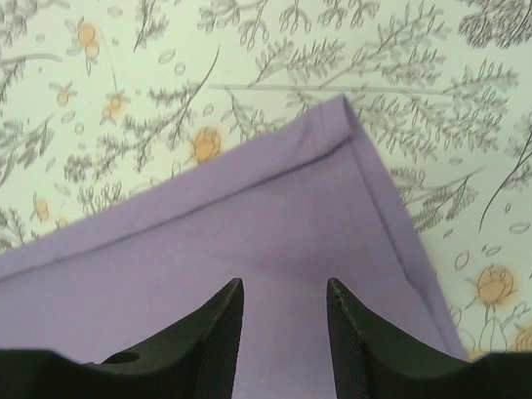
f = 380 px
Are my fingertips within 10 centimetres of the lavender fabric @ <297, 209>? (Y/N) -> Y
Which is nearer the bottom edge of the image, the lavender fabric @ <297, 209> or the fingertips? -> the fingertips
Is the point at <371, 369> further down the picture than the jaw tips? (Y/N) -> Y
